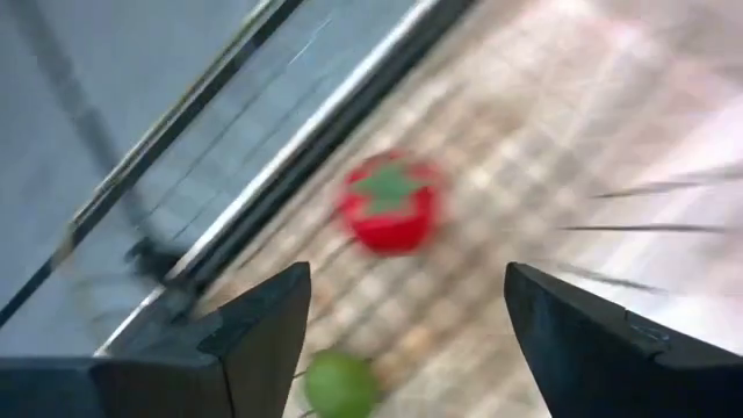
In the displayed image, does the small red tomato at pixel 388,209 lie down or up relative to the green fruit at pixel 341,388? up
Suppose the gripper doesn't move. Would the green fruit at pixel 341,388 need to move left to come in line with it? no
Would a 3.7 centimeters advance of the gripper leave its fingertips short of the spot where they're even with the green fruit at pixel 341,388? yes
